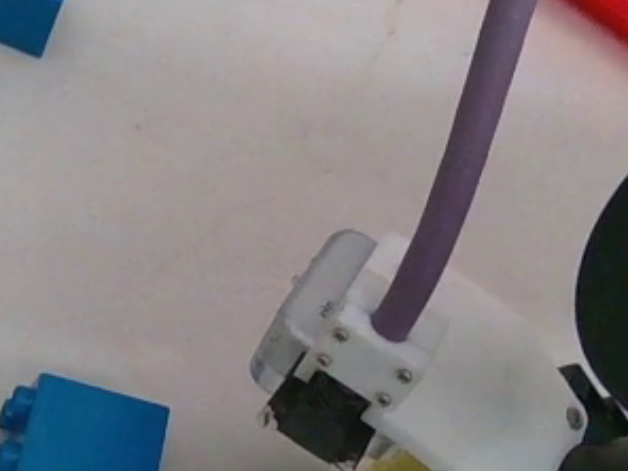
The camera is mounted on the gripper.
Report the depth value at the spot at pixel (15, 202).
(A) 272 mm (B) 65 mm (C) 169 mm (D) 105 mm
(A) 272 mm
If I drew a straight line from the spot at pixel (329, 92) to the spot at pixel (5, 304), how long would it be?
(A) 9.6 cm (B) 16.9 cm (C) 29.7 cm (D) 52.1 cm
(B) 16.9 cm
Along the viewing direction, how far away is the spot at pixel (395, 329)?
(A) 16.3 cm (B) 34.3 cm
(A) 16.3 cm
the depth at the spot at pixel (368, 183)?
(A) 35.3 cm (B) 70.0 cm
(A) 35.3 cm
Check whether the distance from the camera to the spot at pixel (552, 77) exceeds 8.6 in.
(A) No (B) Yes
(B) Yes
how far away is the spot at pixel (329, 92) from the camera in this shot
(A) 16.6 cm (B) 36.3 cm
(B) 36.3 cm
